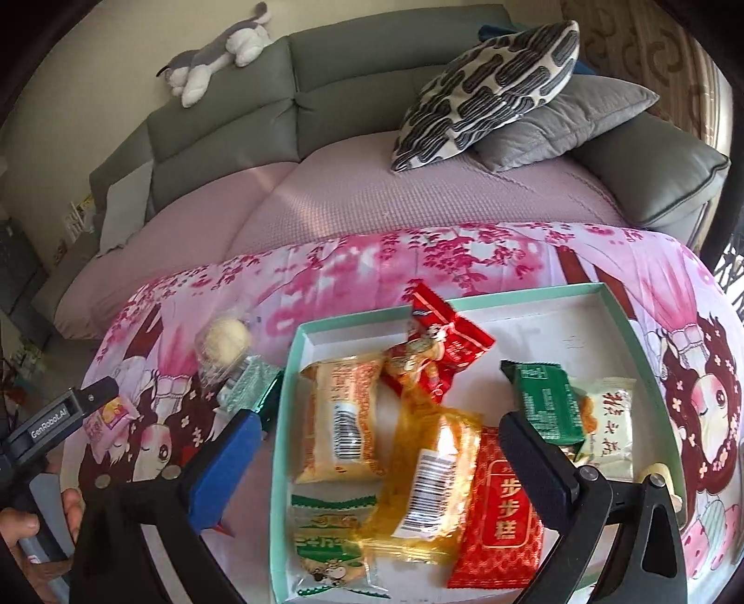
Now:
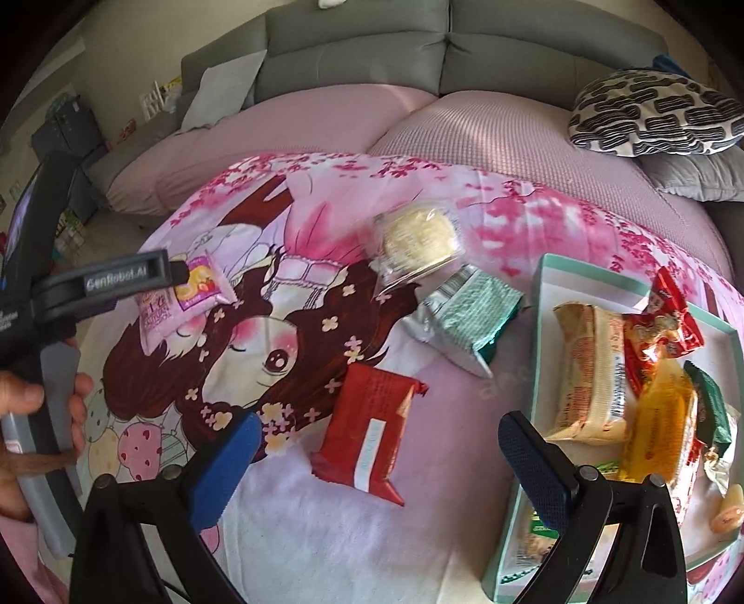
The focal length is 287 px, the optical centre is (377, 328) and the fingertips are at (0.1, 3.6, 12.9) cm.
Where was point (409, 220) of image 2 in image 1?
[206, 336]
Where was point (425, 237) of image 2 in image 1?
[216, 346]
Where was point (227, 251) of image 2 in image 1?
[129, 380]
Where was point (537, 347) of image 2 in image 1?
[279, 412]
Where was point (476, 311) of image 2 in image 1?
[246, 395]
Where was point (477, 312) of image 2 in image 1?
[247, 395]
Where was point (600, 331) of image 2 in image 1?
[320, 387]
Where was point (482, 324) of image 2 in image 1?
[250, 403]
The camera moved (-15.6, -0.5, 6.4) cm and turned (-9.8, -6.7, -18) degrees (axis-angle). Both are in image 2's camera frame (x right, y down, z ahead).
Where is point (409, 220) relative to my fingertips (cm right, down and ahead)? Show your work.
Same point in image 1: (206, 336)
Lens distortion: too large to triangulate
Estimated depth ≈ 20.3 cm
Right of the camera ≈ 2.4 cm
Down from the camera ≈ -8.0 cm
Offset = (right, down, depth) - fingertips = (2.4, -8.0, 20.3) - (0.1, 3.6, 12.9) = (2.3, -11.6, 7.4) cm
Would closing now pinch that exact spot? no
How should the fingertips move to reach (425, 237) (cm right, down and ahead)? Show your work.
Same point in image 1: (216, 346)
Lens distortion: too large to triangulate
Estimated depth ≈ 20.2 cm
Right of the camera ≈ 3.5 cm
Down from the camera ≈ -6.7 cm
Offset = (right, down, depth) - fingertips = (3.5, -6.7, 20.2) - (0.1, 3.6, 12.9) = (3.4, -10.3, 7.3) cm
Would closing now pinch that exact spot? no
